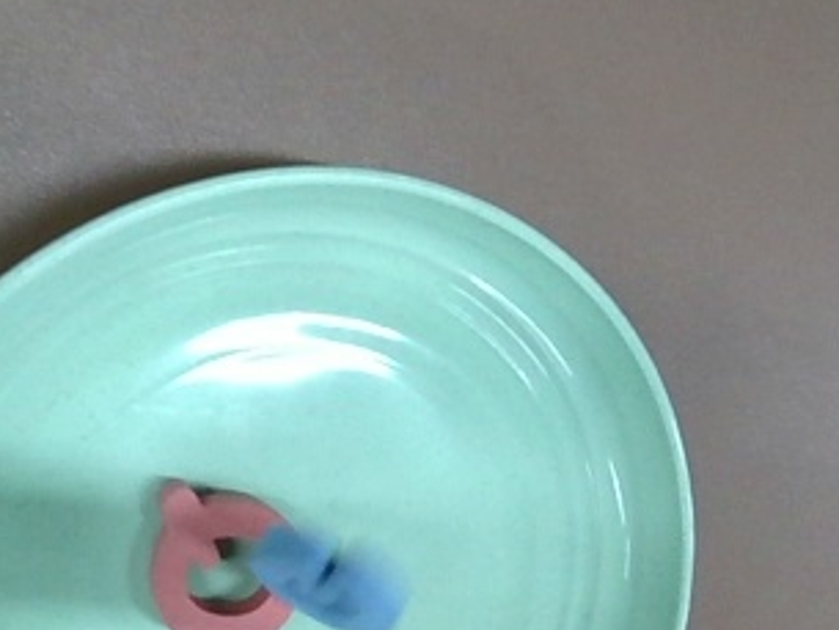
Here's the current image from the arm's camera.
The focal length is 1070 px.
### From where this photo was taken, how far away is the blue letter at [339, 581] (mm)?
It's 238 millimeters away.

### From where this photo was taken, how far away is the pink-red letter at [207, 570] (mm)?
It's 225 millimeters away.

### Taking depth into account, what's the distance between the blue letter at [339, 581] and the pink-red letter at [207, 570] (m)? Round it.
About 0.03 meters, straight-line.

